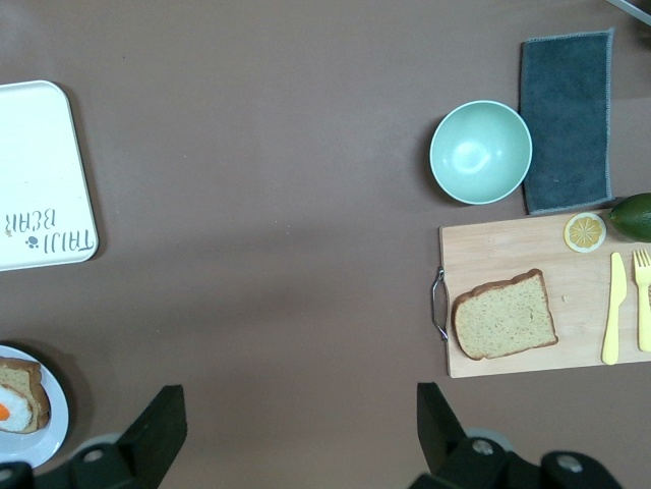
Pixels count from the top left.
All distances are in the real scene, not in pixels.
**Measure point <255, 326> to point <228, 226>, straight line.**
Around 160 mm.

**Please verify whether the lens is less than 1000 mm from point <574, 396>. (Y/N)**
Y.

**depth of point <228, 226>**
Around 590 mm.

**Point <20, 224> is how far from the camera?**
Around 597 mm.

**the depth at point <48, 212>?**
Around 592 mm.

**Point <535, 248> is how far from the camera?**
Around 572 mm.

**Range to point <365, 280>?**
Around 598 mm.

